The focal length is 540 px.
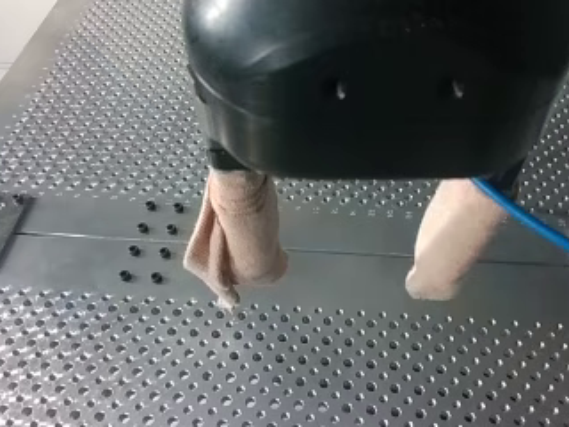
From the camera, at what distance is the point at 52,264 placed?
54.3cm

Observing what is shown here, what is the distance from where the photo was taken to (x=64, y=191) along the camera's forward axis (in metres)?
0.608

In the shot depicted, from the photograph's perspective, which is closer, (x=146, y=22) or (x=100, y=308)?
(x=100, y=308)

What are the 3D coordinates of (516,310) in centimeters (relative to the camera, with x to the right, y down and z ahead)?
(21.3, 8.9, 48.2)

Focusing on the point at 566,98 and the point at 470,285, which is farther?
the point at 566,98

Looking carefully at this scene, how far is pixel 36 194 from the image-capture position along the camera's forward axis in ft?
1.984

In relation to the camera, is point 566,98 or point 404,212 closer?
point 404,212

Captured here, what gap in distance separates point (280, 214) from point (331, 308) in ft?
0.416

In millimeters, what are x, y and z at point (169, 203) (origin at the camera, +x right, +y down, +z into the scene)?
(-122, -10, 589)

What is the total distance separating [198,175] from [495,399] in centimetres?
38.2

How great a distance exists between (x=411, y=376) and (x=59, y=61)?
630 millimetres

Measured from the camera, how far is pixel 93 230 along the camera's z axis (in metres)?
0.568

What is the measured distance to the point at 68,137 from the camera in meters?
0.667

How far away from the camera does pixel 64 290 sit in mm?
521

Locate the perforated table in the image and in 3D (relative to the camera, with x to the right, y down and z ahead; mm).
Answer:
(294,374), at (8, 136, 453)

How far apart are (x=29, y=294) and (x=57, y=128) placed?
24.0 centimetres

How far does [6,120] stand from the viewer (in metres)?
0.690

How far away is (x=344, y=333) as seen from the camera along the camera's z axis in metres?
0.476
